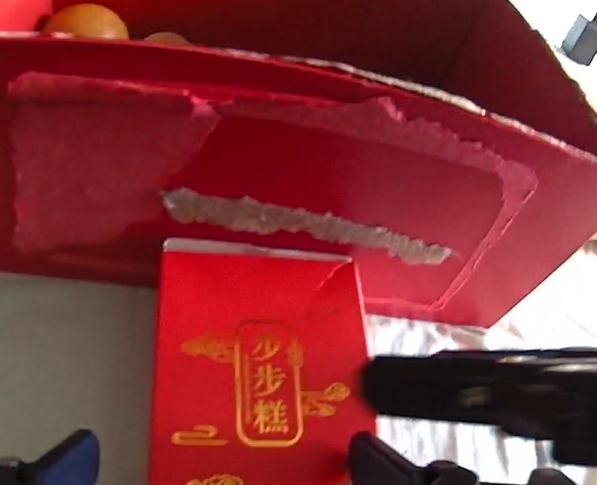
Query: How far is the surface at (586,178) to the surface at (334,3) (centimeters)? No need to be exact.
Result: About 20 centimeters
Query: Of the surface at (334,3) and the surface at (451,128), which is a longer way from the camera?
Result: The surface at (334,3)
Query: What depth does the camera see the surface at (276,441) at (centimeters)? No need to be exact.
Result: About 14 centimeters
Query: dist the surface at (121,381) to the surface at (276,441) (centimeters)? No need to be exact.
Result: About 8 centimeters
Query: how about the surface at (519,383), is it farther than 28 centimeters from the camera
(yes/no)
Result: No
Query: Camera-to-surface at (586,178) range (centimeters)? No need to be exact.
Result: About 16 centimeters
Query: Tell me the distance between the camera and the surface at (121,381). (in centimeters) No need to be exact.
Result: About 18 centimeters
